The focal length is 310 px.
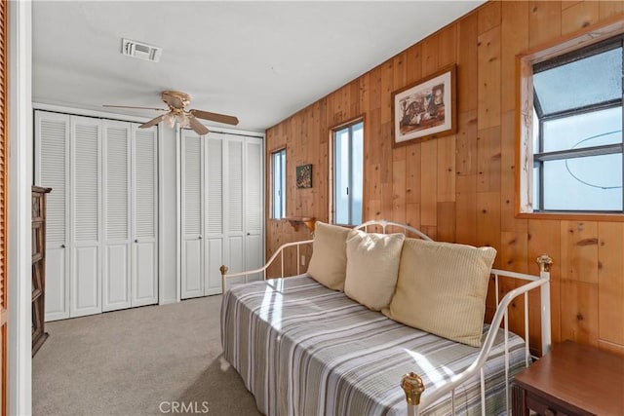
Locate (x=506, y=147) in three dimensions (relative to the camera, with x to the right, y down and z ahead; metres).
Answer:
(1.06, -0.33, 1.72)

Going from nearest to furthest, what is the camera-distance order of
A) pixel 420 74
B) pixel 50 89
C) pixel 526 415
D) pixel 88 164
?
pixel 526 415 → pixel 420 74 → pixel 50 89 → pixel 88 164

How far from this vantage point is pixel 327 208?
129 inches

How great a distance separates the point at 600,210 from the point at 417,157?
3.41ft

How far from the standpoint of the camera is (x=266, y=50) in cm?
233

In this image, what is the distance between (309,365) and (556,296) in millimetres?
1249

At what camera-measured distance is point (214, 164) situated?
4344mm

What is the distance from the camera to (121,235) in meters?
3.79

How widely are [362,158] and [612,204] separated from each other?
174 cm

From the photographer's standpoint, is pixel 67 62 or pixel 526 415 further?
pixel 67 62

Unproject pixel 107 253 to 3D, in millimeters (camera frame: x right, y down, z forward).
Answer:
(-2411, 541, 3717)

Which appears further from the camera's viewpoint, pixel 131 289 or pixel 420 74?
pixel 131 289

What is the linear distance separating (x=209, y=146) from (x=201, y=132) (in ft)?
4.63

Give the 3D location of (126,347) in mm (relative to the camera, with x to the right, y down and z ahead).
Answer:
(-1620, 1216, 2746)

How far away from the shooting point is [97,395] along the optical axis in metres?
2.06

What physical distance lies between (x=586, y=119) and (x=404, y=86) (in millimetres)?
1124

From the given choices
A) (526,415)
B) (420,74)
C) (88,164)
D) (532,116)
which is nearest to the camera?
(526,415)

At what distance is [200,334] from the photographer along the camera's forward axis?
3016 mm

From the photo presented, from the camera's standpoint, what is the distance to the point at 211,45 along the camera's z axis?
2.25 meters

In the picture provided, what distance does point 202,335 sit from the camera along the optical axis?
2992mm

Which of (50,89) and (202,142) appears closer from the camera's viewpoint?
(50,89)

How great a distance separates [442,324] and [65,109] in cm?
422

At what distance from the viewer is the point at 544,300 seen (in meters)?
1.51
